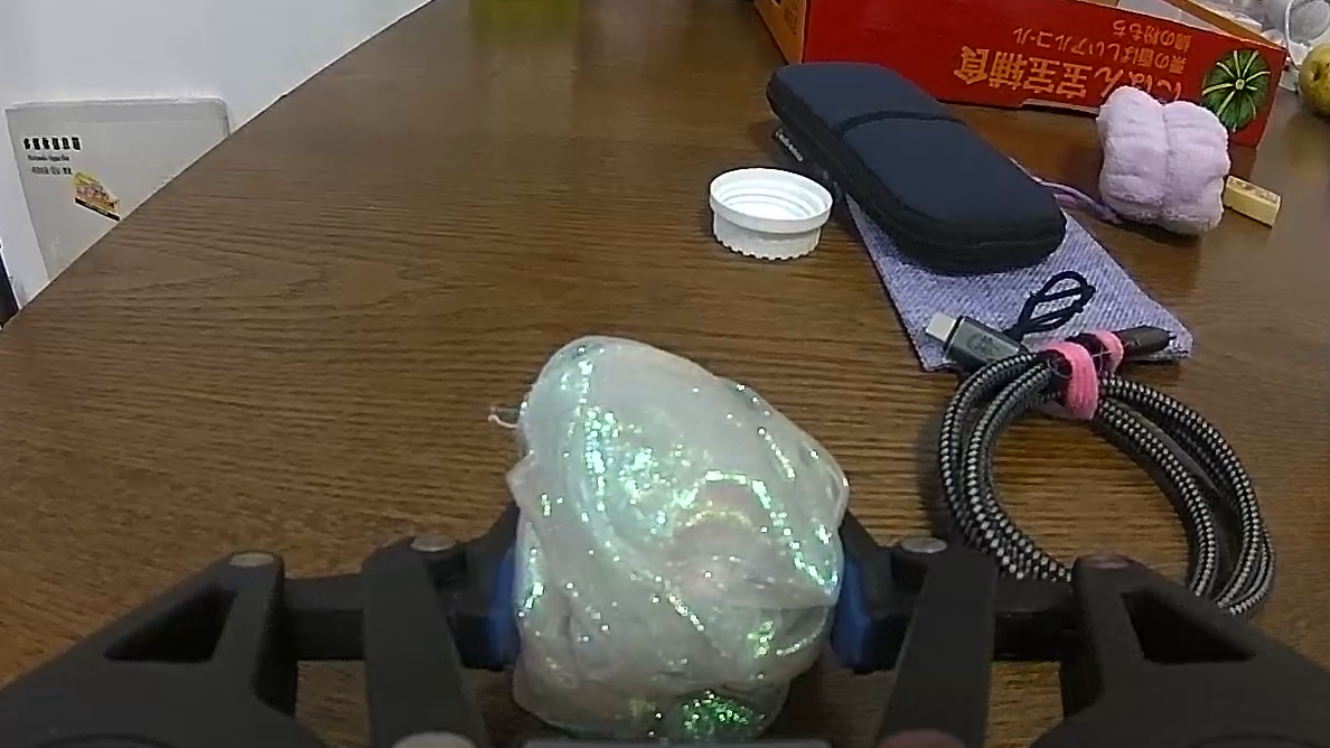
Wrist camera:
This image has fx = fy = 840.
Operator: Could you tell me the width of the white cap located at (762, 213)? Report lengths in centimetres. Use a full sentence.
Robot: The real width of the white cap located at (762, 213) is roughly 3.9 centimetres.
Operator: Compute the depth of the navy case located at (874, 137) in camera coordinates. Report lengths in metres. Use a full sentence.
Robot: From where the picture was taken, the navy case located at (874, 137) is about 0.294 metres away.
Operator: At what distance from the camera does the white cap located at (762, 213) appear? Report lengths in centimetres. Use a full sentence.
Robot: The camera sees the white cap located at (762, 213) at a depth of 27.1 centimetres.
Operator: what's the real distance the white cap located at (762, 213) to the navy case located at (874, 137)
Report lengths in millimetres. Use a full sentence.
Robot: The distance of the white cap located at (762, 213) from the navy case located at (874, 137) is about 58 millimetres.
